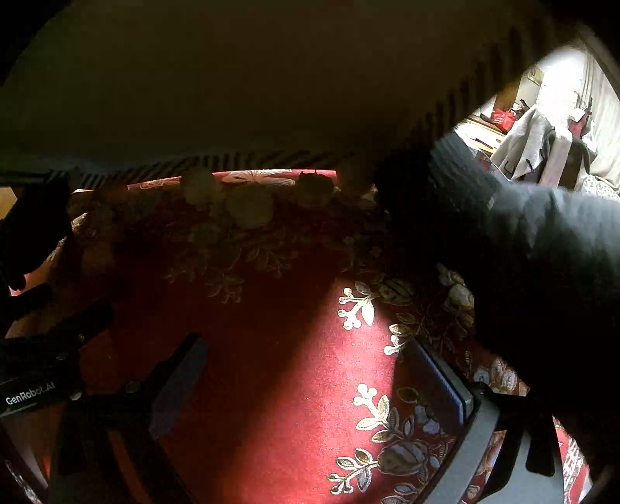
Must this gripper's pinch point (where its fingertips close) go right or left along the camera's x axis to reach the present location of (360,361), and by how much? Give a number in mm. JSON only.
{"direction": "right", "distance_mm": 26}

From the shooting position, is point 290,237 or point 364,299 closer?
point 364,299

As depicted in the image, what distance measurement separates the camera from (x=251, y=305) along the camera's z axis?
127 millimetres

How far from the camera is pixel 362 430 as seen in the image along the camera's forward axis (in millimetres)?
88

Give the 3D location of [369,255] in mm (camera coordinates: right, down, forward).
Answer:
(41, -8, 148)

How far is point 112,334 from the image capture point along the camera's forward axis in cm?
11.1

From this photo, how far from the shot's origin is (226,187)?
0.193 meters

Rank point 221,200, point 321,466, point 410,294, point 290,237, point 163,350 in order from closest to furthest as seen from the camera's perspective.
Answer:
point 321,466
point 163,350
point 410,294
point 290,237
point 221,200

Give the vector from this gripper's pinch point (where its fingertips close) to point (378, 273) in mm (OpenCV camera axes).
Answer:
(43, -33, 10)

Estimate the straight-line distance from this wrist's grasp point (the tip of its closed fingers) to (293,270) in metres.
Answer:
0.038

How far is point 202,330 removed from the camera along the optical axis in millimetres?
117

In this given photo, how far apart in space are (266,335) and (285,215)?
90 mm

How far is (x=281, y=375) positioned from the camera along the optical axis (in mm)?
105

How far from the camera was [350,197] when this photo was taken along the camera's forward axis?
0.599ft

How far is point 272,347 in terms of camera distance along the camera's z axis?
0.372 ft

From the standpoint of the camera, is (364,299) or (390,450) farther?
(364,299)

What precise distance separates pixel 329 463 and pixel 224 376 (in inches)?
2.59

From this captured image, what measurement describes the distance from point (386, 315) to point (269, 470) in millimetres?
100

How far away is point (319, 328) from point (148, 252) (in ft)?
0.441

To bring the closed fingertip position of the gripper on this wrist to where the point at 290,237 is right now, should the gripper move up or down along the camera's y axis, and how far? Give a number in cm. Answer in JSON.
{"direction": "up", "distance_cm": 5.6}

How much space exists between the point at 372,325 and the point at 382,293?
0.070ft

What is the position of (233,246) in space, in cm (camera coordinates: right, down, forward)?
(-4.8, -1.4, 15.2)

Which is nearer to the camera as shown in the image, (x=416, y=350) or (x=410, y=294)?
(x=416, y=350)

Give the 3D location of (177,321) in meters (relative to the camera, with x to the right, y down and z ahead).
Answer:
(-0.073, 0.031, 0.120)

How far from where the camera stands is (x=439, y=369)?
0.078 m

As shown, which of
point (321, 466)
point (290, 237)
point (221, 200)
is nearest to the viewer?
point (321, 466)

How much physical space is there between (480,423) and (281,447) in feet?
0.269
